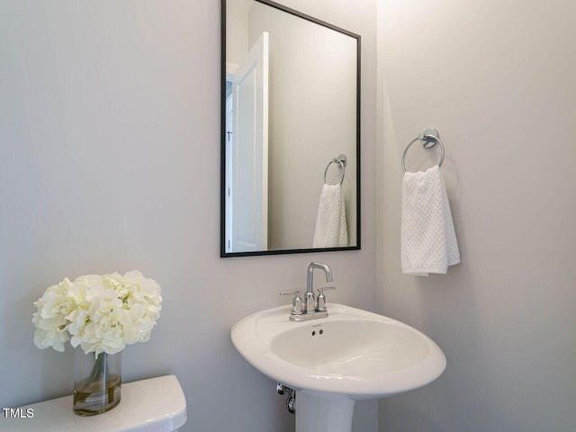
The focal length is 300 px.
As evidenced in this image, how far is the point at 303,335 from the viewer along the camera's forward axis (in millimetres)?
1033

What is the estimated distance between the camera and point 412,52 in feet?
4.11

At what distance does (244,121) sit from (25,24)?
626 mm

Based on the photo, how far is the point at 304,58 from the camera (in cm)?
124

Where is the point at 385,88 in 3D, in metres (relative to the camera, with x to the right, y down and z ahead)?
(0.44, -0.57, 1.37)

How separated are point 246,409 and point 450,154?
45.6 inches

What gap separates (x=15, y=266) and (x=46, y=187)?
0.70 feet

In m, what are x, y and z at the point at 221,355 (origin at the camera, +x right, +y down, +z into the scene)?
(-0.22, 0.47, 1.02)

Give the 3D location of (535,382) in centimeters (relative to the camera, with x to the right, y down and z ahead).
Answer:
(72, 49, 89)

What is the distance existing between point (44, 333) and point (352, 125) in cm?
125

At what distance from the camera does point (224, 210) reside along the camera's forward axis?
104cm

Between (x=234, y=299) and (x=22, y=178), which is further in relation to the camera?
(x=234, y=299)

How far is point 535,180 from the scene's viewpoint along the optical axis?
2.90 feet

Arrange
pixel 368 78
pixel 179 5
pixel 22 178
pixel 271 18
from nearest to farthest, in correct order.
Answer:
pixel 22 178 < pixel 179 5 < pixel 271 18 < pixel 368 78

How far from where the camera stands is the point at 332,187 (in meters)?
1.30

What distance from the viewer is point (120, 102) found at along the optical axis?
35.2 inches

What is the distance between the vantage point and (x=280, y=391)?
1.08 metres

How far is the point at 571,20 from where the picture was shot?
2.70 ft

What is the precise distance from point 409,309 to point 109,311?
3.54 feet

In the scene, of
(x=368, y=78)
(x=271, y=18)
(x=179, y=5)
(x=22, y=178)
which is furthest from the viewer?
(x=368, y=78)

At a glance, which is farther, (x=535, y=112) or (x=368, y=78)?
(x=368, y=78)

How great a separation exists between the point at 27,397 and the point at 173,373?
35cm
